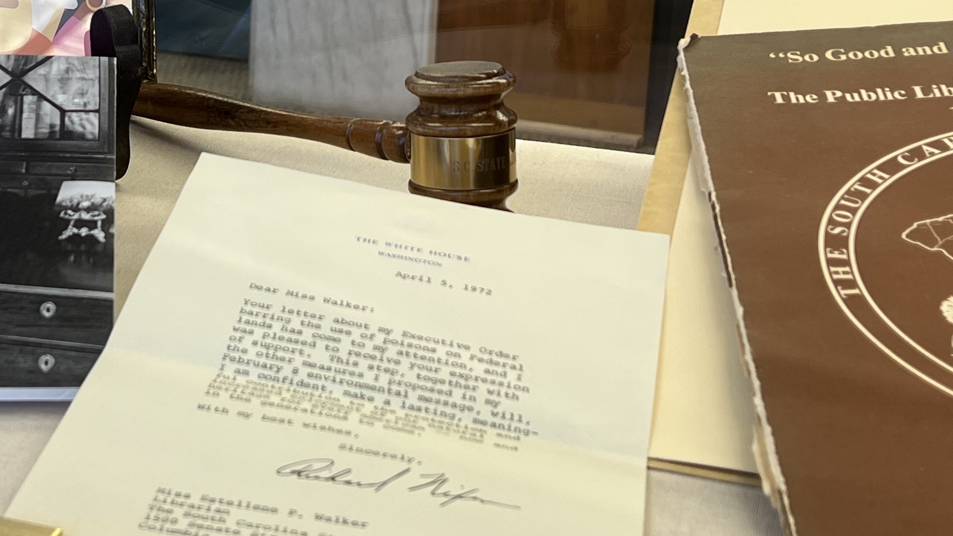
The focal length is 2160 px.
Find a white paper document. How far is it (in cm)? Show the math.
Position in the image: (363, 400)
Endpoints: (67, 417), (648, 388)
Size in pixels = √((648 − 67)² + (417 − 388)²) = 582 px
True size ≈ 18.4 cm
Depth = focal length × true size ÷ size in pixels = 2160 × 18.4 ÷ 582 = 68.3 cm
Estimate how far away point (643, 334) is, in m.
0.708
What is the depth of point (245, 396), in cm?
68.4
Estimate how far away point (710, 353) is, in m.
0.702
